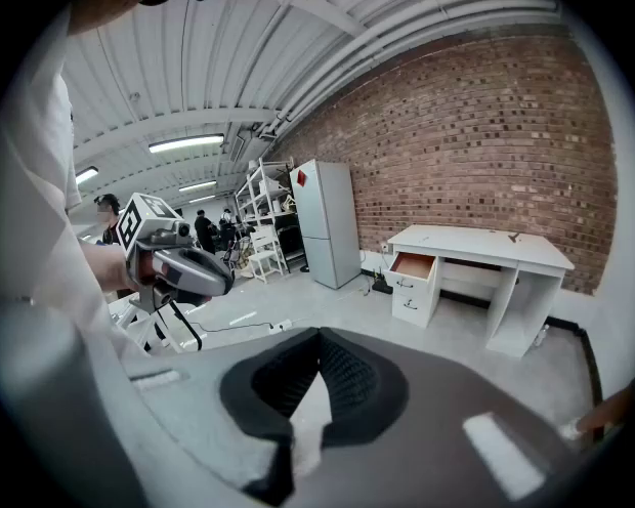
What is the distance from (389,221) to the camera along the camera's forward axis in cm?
166.4

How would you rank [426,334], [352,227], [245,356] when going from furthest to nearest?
[352,227] → [426,334] → [245,356]

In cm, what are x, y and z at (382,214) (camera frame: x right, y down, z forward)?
(76.9, -46.5, 170.7)

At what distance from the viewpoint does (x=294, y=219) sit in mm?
2765

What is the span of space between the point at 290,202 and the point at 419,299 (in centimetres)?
241.1

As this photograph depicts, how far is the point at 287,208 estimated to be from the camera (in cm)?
279.9

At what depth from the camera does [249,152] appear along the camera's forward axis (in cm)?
299.7

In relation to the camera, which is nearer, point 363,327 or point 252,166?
point 363,327

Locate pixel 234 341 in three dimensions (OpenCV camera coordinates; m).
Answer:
(-0.839, 0.883, 1.328)

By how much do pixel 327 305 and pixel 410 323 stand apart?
878 mm

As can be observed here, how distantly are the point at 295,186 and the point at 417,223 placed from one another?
145.6 centimetres

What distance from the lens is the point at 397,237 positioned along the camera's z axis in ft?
3.74

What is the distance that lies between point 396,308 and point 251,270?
102.17 inches

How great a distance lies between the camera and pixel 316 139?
2.04 m

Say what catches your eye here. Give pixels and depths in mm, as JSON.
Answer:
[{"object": "drawer", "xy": [414, 264], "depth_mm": 1081}]

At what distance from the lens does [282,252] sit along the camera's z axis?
263.8 cm

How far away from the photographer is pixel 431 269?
87.7cm

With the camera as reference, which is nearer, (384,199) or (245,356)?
(245,356)
